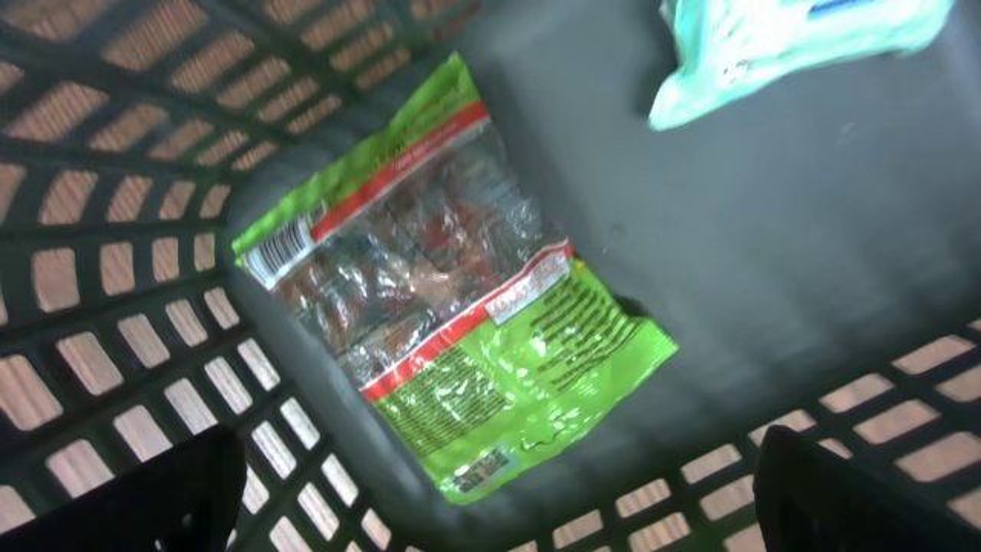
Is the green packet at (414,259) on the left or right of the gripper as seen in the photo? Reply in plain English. Relative to the gripper, the green packet at (414,259) is on the left.
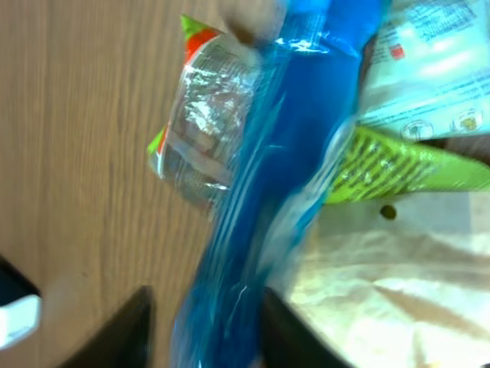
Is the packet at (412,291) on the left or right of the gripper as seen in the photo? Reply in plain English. Relative to the gripper, the packet at (412,291) is on the right.
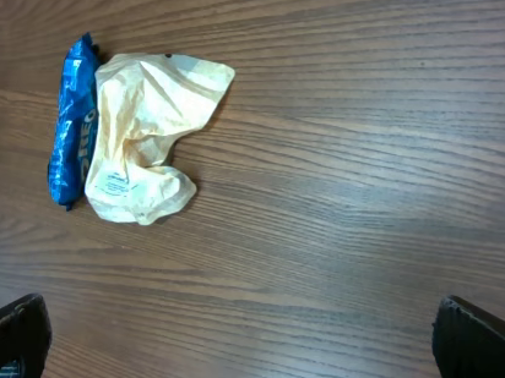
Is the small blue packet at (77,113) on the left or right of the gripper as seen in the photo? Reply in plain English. Relative to the gripper, the small blue packet at (77,113) is on the left.
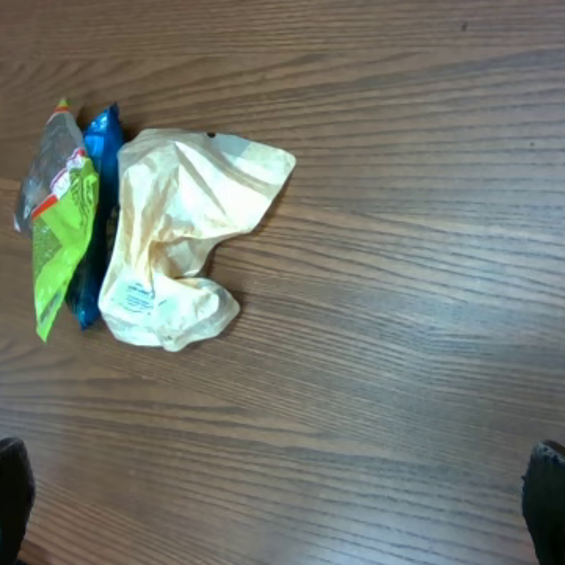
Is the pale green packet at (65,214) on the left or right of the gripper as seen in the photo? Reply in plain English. Relative to the gripper, the pale green packet at (65,214) is on the left.
